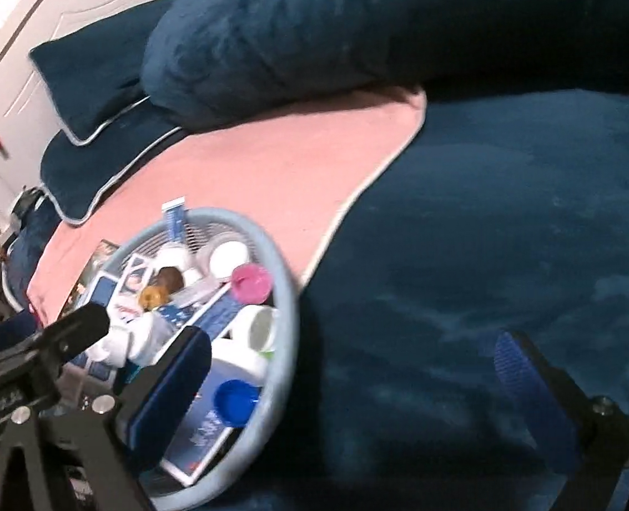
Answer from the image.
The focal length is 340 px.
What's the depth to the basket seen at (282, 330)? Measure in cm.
It's 19.6 cm away.
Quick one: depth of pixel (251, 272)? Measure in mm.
Somewhere near 246 mm.
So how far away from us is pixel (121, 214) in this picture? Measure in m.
Its depth is about 0.512 m.
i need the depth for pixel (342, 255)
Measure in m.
Roughly 0.305 m from the viewpoint.
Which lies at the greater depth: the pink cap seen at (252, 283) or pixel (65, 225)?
Pixel (65, 225) sits farther back.
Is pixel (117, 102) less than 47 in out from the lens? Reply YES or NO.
YES
